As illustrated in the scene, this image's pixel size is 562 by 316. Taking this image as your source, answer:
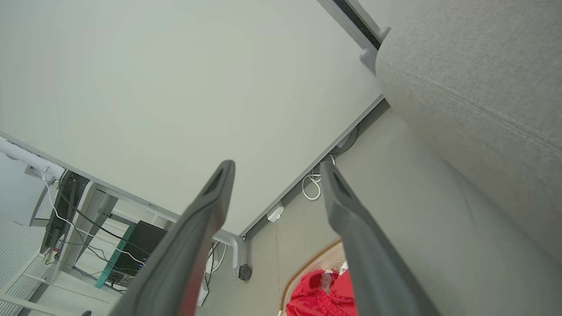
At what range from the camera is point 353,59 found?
66.5cm

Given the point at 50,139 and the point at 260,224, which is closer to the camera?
the point at 50,139

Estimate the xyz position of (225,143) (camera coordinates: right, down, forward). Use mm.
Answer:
(-192, -47, 775)

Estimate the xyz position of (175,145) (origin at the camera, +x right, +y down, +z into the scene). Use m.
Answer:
(-0.366, -0.039, 0.763)

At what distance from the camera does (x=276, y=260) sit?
83.8 cm

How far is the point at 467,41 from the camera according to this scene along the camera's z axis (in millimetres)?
218

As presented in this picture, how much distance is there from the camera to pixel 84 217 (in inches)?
36.40

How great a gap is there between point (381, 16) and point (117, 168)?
1.028m

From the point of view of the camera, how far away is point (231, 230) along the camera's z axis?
3.351 feet

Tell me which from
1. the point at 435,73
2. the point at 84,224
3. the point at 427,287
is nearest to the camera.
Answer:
the point at 435,73

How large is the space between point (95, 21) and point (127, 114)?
0.267 m

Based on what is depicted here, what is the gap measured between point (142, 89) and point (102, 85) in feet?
0.386

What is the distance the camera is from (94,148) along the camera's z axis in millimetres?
736

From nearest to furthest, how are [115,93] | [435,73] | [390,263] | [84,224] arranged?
[390,263] < [435,73] < [115,93] < [84,224]

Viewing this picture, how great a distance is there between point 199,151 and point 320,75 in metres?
0.497

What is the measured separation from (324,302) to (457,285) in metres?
0.257

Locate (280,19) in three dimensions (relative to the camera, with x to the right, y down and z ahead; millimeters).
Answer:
(7, -382, 590)

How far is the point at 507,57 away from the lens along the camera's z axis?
0.176m

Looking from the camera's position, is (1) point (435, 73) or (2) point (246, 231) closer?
(1) point (435, 73)

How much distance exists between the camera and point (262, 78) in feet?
2.196

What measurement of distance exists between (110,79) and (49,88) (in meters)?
0.201

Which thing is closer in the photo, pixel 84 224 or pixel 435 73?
pixel 435 73

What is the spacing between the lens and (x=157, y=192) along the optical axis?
0.862 m
